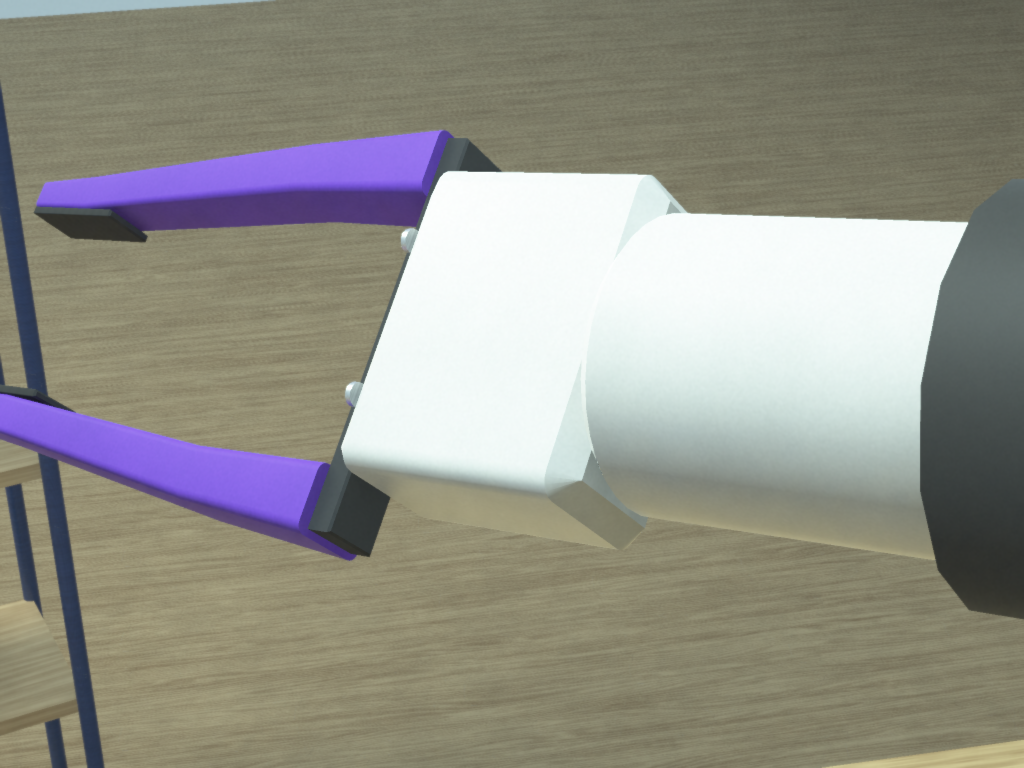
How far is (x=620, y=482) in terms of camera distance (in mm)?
317

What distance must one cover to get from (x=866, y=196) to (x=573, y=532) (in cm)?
302.0

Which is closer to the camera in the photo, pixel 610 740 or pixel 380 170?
pixel 380 170

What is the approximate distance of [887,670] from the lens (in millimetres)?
1958

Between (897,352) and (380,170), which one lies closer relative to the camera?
(897,352)

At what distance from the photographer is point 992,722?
1872 millimetres

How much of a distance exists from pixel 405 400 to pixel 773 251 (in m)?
0.08

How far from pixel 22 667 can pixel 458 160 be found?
4.291 feet

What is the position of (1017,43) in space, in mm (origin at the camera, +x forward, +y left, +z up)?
(4139, -1157, 780)

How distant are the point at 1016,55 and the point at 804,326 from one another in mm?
3984

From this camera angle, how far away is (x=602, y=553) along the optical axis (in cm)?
218.8

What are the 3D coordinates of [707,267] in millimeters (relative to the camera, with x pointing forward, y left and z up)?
(305, -33, 20)

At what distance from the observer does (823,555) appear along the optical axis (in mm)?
2172

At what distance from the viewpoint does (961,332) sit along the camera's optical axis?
0.872 feet

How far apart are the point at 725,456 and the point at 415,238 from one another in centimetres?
9.5

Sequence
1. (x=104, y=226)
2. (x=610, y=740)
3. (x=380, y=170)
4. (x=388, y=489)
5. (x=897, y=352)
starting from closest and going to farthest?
(x=897, y=352) → (x=388, y=489) → (x=380, y=170) → (x=104, y=226) → (x=610, y=740)

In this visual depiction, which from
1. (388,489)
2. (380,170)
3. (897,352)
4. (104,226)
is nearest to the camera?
(897,352)

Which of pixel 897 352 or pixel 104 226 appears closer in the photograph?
pixel 897 352

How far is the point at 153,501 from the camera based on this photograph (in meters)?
2.33

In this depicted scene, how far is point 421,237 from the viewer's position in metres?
0.36

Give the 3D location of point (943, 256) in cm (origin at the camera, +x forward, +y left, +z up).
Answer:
(28.4, -6.8, 2.0)

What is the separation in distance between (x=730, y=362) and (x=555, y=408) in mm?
40

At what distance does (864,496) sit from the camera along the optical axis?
287mm
